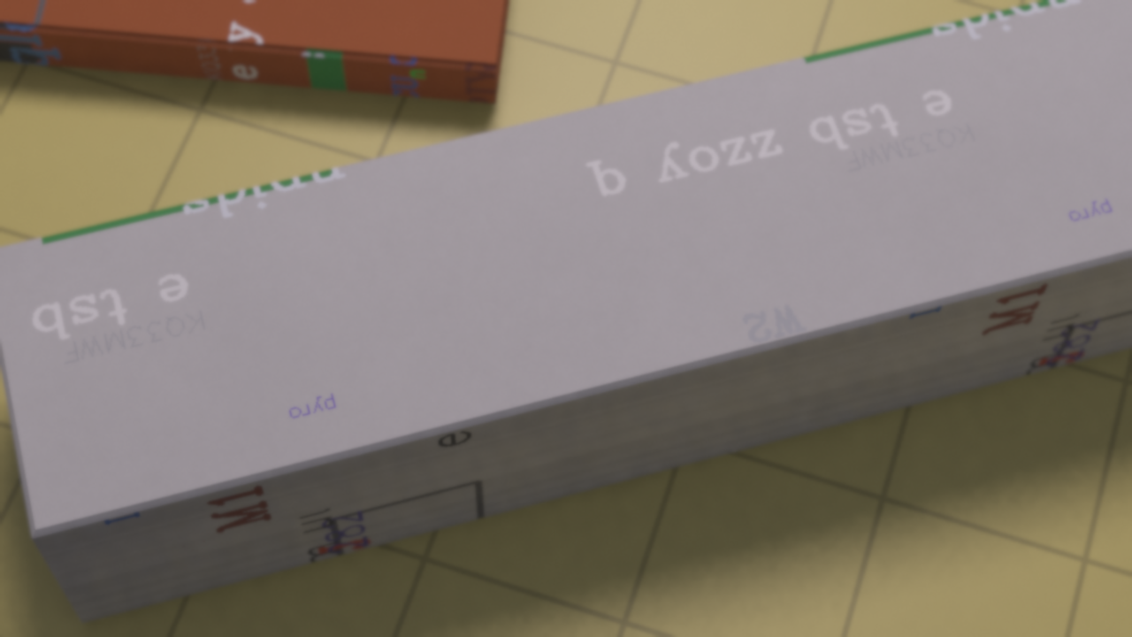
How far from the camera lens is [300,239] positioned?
1.008ft

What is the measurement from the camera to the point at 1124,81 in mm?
321

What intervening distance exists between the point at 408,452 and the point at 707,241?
54mm

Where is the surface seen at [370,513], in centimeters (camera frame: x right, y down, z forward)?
(-2.9, 2.9, 31.2)

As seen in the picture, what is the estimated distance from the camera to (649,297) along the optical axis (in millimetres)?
303

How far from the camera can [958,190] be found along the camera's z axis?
1.024 feet

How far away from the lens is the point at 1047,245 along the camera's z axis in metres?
0.308

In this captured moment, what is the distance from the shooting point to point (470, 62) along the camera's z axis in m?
0.352

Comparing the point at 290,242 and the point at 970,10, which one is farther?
the point at 970,10

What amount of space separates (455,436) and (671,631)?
0.050 meters

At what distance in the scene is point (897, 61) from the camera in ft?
1.058

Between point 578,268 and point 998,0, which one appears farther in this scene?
point 998,0

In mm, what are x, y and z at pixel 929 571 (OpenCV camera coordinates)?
(56, 39, 324)

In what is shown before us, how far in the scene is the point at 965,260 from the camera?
0.307 meters

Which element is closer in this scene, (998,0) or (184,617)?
(184,617)

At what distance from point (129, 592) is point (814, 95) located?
0.419ft

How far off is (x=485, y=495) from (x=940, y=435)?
2.92 inches

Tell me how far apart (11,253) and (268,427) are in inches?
1.89

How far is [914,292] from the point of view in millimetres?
304

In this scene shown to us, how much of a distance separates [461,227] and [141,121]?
0.262 ft

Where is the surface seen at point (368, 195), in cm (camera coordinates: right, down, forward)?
(-2.9, -1.8, 31.1)
